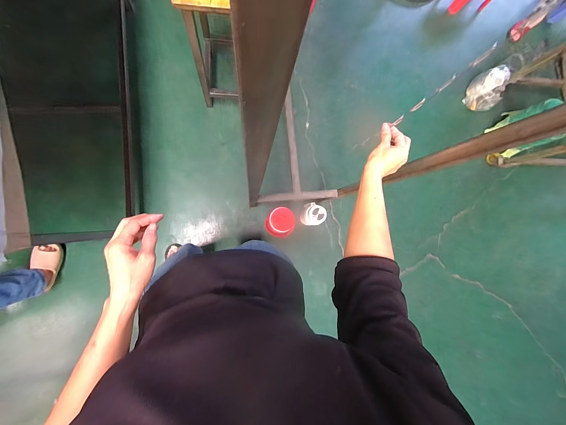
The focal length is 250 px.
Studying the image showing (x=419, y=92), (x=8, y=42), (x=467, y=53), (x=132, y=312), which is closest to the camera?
(x=132, y=312)

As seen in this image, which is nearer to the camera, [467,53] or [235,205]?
[235,205]

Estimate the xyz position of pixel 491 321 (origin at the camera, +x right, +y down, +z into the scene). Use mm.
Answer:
(1244, 651, 1474)

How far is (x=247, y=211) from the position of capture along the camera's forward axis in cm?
129.2

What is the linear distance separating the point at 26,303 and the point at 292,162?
4.556 feet

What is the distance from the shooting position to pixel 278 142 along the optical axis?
4.326 feet

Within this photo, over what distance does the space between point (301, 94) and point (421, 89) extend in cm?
72.8

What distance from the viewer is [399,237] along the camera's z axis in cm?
149.8

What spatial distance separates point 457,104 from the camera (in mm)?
1557

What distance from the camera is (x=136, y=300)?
343 millimetres

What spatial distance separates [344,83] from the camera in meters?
1.39

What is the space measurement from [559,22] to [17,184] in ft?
9.23

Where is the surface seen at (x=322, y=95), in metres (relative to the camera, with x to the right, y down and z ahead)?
(0.219, -0.648, 1.368)

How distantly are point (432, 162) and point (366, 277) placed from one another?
0.30 metres

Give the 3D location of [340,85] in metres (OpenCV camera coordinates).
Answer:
(0.320, -0.711, 1.376)

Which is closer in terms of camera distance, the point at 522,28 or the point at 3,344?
the point at 3,344

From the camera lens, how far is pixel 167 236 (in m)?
1.24

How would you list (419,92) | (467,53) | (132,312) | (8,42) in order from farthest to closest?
1. (467,53)
2. (419,92)
3. (8,42)
4. (132,312)

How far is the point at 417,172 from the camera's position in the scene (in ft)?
1.75

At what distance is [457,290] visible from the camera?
58.24 inches

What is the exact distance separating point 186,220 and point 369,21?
157.3cm

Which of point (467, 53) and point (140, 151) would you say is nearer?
point (140, 151)

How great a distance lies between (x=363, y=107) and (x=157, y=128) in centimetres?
119.4
